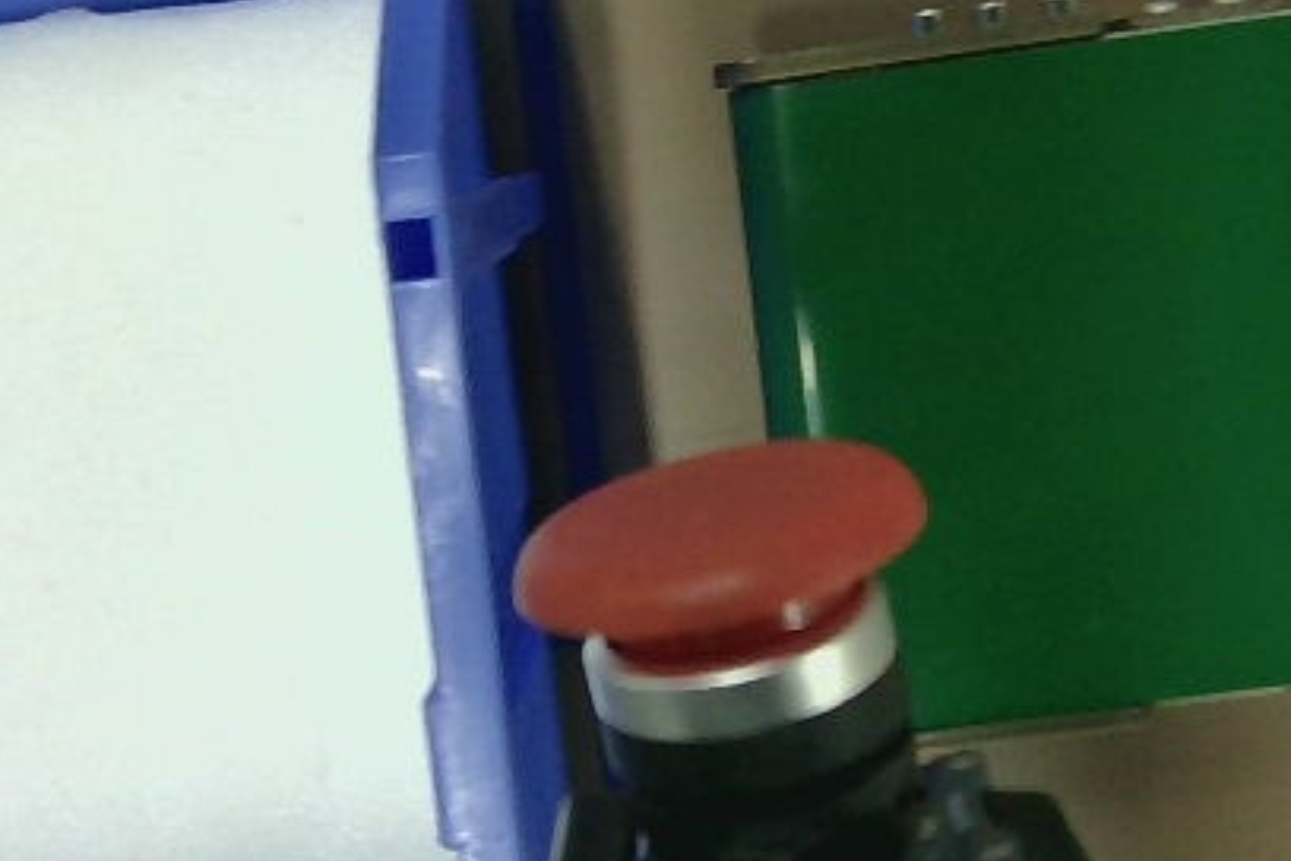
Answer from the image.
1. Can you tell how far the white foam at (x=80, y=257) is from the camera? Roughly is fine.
Around 36 centimetres.
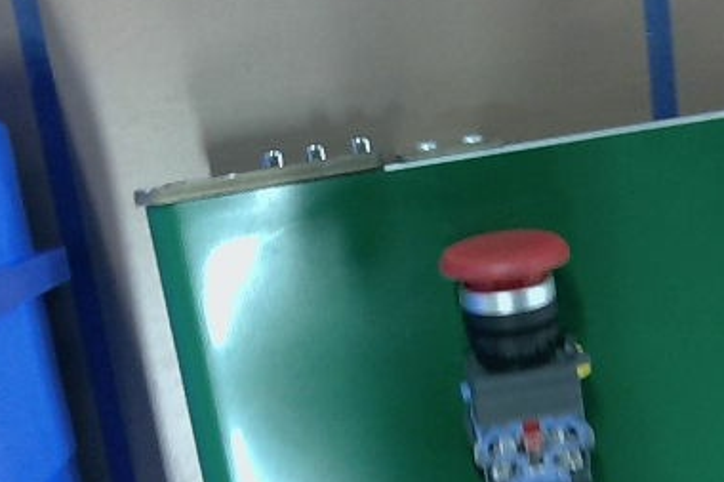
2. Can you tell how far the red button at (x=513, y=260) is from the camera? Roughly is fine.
Around 27 centimetres.
